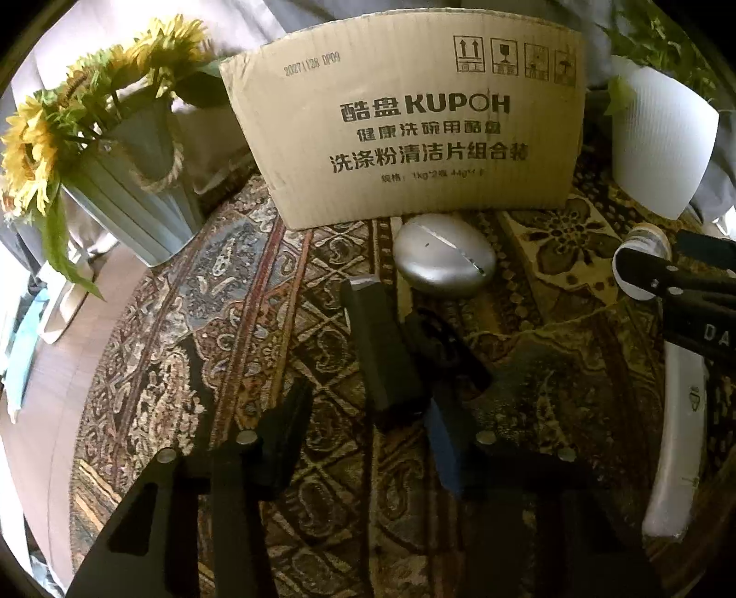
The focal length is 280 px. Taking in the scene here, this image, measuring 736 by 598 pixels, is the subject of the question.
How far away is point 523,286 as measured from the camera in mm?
144

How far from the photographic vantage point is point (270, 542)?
89 mm

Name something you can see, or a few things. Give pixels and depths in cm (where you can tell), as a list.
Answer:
- black bar (382, 350): 11.0 cm
- cardboard box (414, 134): 14.4 cm
- patterned rug (239, 322): 17.1 cm
- sunflower vase (134, 193)

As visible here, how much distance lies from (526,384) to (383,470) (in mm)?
74

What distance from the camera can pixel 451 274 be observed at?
0.134 meters

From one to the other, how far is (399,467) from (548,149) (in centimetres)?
20.6

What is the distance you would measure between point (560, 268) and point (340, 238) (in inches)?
6.00

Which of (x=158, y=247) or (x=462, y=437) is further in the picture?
(x=158, y=247)

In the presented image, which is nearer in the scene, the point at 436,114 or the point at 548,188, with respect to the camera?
the point at 436,114

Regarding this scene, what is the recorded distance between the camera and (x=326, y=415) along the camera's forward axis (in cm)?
12.4

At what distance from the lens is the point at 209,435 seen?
0.126 metres

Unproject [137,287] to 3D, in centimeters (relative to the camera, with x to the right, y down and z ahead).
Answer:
(-25.4, -2.8, 23.9)

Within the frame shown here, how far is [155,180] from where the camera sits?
0.185 meters

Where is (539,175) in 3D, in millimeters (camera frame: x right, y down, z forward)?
(123, -97, 154)

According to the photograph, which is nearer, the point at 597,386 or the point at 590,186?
the point at 597,386

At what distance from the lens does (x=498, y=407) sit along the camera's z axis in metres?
0.109

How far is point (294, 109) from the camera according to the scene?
0.131 metres

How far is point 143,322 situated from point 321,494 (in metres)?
0.216
